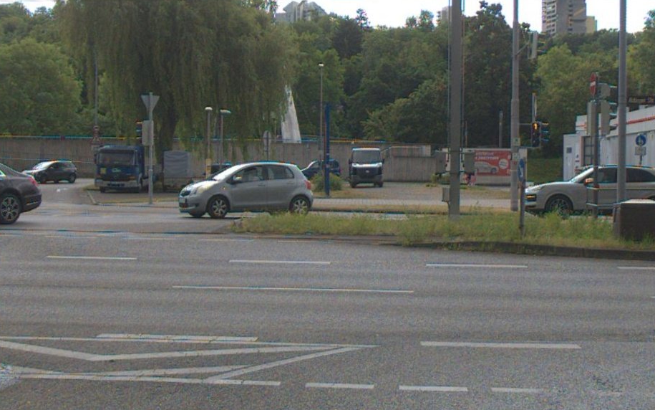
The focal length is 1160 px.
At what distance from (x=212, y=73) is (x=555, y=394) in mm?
61956

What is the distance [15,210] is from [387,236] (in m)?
8.96

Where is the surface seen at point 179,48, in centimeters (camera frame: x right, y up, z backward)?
(-883, 889, -6877)

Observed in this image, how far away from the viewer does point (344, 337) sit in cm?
1092

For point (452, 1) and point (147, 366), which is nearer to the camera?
point (147, 366)

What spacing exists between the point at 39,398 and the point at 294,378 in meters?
1.92

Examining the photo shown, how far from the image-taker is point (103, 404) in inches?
303

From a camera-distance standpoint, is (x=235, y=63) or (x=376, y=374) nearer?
(x=376, y=374)

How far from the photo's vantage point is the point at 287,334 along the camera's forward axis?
11.1 m

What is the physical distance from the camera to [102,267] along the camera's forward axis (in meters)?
16.8

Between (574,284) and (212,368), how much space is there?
774 centimetres

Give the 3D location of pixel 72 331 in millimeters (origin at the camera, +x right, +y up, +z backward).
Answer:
(-2411, -1139, -10988)

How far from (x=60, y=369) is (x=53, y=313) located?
134 inches

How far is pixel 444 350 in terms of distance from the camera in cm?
1028

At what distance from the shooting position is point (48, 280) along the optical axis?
1528 centimetres

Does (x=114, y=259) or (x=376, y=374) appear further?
(x=114, y=259)

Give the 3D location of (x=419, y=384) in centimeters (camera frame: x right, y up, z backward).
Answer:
(68, -126, -855)

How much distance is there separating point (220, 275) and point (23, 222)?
1190 cm

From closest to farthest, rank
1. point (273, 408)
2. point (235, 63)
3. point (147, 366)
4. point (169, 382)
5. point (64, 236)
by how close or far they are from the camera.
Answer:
point (273, 408)
point (169, 382)
point (147, 366)
point (64, 236)
point (235, 63)

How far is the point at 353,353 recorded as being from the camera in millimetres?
10083

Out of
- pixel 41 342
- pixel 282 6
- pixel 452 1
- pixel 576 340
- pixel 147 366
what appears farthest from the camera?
pixel 282 6

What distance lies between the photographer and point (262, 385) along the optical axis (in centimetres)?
841

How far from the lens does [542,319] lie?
1238 centimetres
